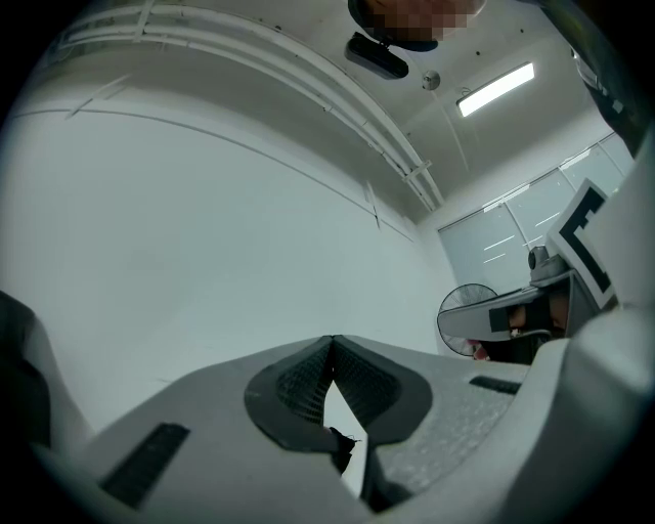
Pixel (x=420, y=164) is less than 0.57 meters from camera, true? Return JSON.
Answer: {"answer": false}
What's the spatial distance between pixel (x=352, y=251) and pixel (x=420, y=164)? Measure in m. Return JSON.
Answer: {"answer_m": 1.42}
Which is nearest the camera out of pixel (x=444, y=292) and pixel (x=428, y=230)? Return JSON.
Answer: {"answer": "pixel (x=444, y=292)"}
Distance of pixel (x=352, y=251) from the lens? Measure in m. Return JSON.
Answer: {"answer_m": 0.97}
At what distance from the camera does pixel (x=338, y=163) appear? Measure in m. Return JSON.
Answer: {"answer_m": 1.38}
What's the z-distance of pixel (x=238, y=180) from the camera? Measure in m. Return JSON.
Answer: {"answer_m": 0.64}
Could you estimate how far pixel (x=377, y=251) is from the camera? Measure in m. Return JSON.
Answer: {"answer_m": 1.16}
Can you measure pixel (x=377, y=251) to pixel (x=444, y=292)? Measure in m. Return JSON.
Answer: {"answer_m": 1.44}
